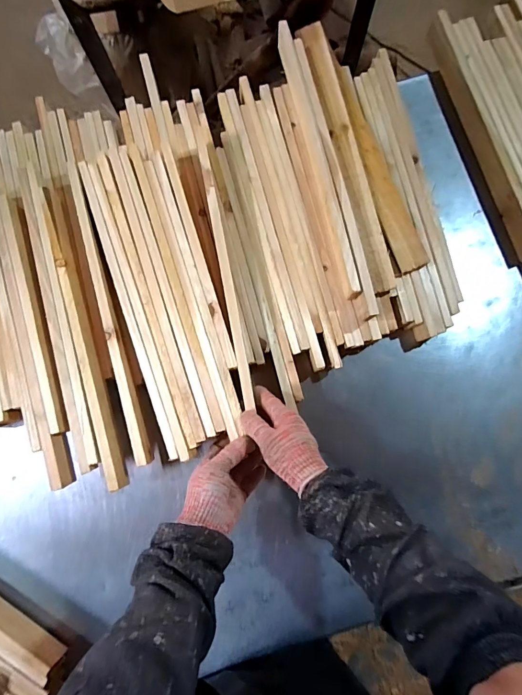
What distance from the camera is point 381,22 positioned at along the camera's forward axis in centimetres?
143.1

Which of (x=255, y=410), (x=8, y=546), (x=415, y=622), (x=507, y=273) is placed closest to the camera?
(x=415, y=622)

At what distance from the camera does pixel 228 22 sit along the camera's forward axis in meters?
1.335

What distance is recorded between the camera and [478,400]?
0.643 meters

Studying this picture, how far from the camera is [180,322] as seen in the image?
1.843 feet

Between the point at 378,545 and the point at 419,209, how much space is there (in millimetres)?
532

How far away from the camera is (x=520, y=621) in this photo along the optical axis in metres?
0.328

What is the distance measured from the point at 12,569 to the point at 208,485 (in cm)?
40.3

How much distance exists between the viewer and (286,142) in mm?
655

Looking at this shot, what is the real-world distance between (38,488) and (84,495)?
0.275 ft

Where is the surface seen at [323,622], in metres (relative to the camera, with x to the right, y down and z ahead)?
(0.099, 0.439, 0.581)

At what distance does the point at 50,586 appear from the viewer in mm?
590

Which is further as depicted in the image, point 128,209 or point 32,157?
point 32,157

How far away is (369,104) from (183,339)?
1.800 ft

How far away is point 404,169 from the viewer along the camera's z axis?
645 mm

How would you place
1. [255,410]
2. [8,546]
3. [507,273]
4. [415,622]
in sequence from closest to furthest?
[415,622], [255,410], [8,546], [507,273]

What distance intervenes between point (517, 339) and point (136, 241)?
0.681 meters

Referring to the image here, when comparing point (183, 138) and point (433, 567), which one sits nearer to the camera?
point (433, 567)

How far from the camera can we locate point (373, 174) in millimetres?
628

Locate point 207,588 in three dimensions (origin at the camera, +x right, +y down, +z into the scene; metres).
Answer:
(-0.058, 0.260, 0.392)

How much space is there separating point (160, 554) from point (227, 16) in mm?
1709

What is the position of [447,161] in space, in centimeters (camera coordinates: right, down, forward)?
(36.1, -36.0, 70.8)
